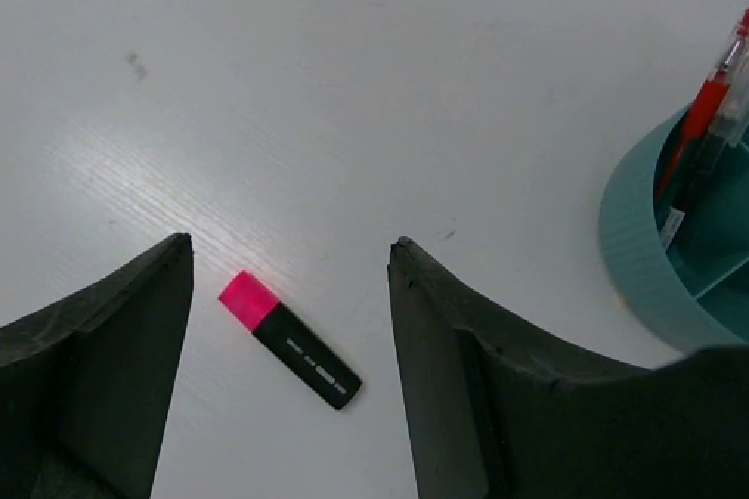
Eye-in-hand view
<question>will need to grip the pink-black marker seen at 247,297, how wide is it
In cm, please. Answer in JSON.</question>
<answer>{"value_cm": 2.6}</answer>
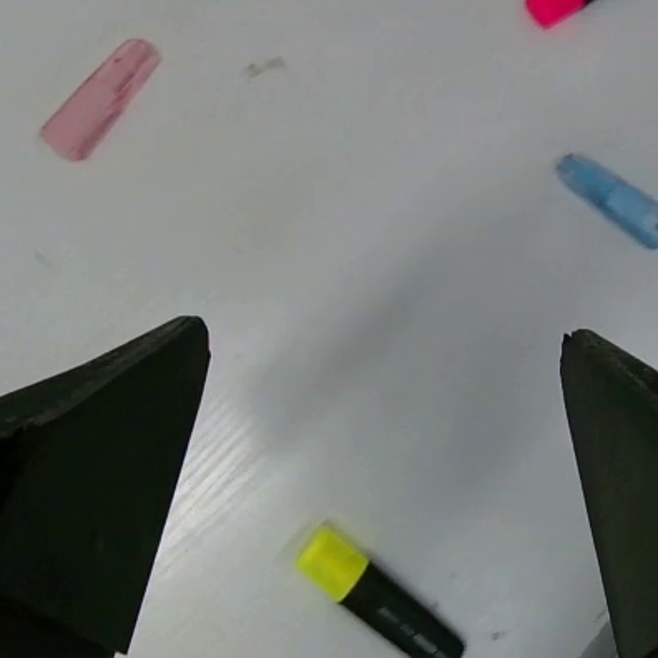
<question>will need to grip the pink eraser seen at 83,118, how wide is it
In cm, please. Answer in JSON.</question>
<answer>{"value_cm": 2.8}</answer>
